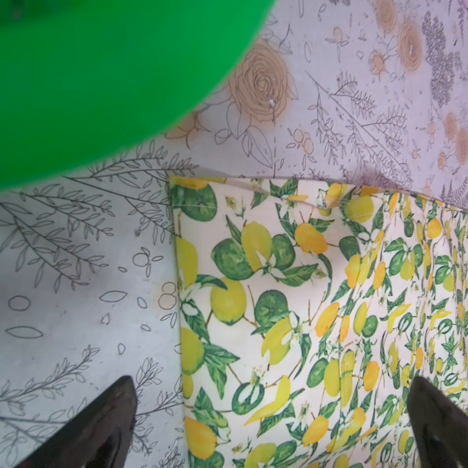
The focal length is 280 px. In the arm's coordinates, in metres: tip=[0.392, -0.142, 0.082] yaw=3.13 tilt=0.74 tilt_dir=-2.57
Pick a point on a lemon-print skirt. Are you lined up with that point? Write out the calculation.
Lemon-print skirt: pixel (346, 288)
Going straight down, the gripper lands at: (208, 328)
Error right in the picture ≈ 0.098 m
Error up in the picture ≈ 0.003 m
Picture right, in the arm's axes = (cos(yaw), sin(yaw)) = (cos(3.13), sin(3.13)) = (-1.000, 0.012)
Picture up, in the arm's axes = (-sin(yaw), cos(yaw)) = (-0.012, -1.000)
Move = error right · picture right + error up · picture up = 0.098 · (-1.000, 0.012) + 0.003 · (-0.012, -1.000) = (-0.098, -0.002) m
Target = tip + move = (0.392, -0.142) + (-0.098, -0.002) = (0.294, -0.144) m
Length of the move = √((-0.098)² + (-0.002)²) = 0.098 m
Lined up (within 0.02 m)? 0.098 ≥ 0.02, so no
